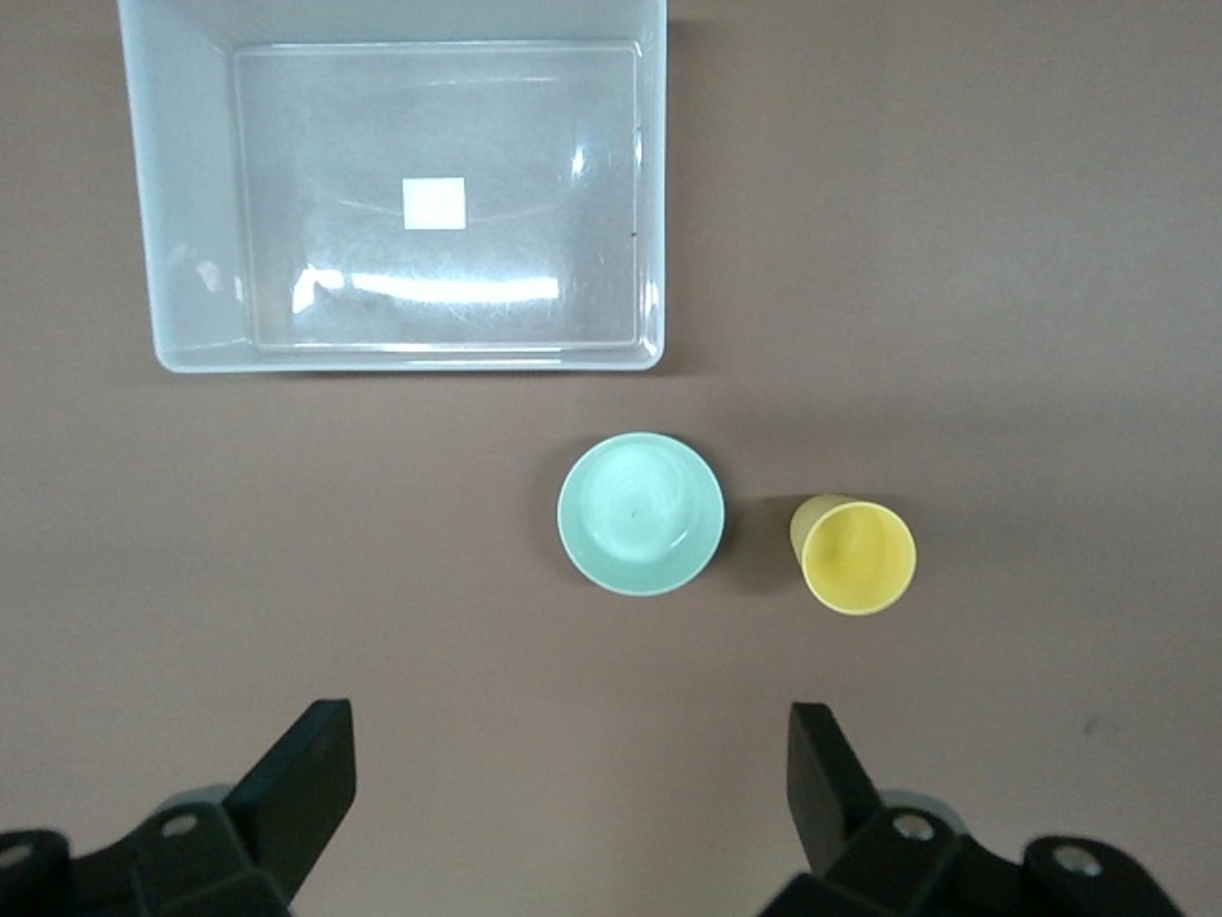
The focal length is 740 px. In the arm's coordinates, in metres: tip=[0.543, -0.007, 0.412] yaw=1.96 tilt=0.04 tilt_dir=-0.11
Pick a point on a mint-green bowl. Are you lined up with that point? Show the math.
Mint-green bowl: at (640, 512)
Spot straight below the gripper: (613, 484)
Error right in the picture: about 0.020 m
Error up in the picture: about -0.023 m
Picture right, in the arm's axes = (cos(yaw), sin(yaw)) = (cos(1.96), sin(1.96)) = (-0.379, 0.925)
Picture up, in the arm's axes = (-sin(yaw), cos(yaw)) = (-0.925, -0.379)
Move = error right * picture right + error up * picture up = 0.020 * (-0.379, 0.925) + (-0.023) * (-0.925, -0.379) = (0.014, 0.027) m
Goal = tip + move = (0.543, -0.007) + (0.014, 0.027) = (0.557, 0.020) m
Length of the move = sqrt(0.014^2 + 0.027^2) = 0.030 m
Lined up (within 0.02 m)? 0.030 >= 0.02, so no
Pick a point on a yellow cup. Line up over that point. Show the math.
Yellow cup: at (858, 554)
Spot straight below the gripper: (613, 484)
Error right in the picture: about 0.178 m
Error up in the picture: about -0.050 m
Picture right, in the arm's axes = (cos(yaw), sin(yaw)) = (cos(1.96), sin(1.96)) = (-0.379, 0.925)
Picture up, in the arm's axes = (-sin(yaw), cos(yaw)) = (-0.925, -0.379)
Move = error right * picture right + error up * picture up = 0.178 * (-0.379, 0.925) + (-0.050) * (-0.925, -0.379) = (-0.021, 0.184) m
Goal = tip + move = (0.543, -0.007) + (-0.021, 0.184) = (0.522, 0.177) m
Length of the move = sqrt((-0.021)^2 + 0.184^2) = 0.185 m
Lined up to begin with (within 0.02 m)? 0.185 >= 0.02, so no
